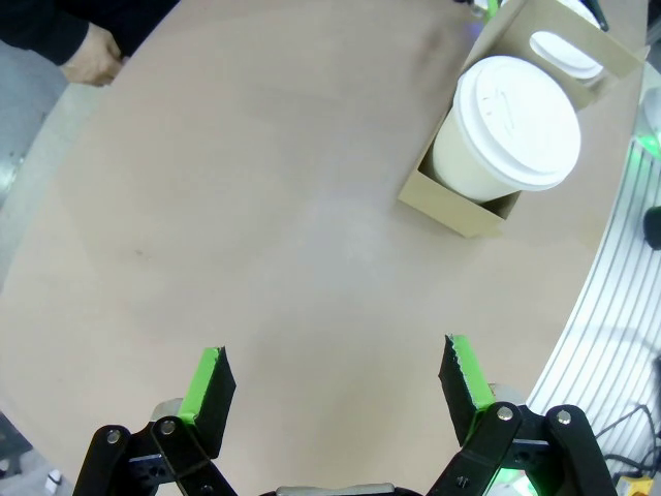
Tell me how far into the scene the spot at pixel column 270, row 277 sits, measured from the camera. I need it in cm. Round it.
36
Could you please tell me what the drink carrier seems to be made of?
It seems to be made of cardboard.
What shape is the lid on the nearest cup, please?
The lid is round.
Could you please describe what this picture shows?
A black and green two-fingered gripper is over a beige tabletop with lidded white cups in a brown carrier, while a person's hand is visible at the upper left.
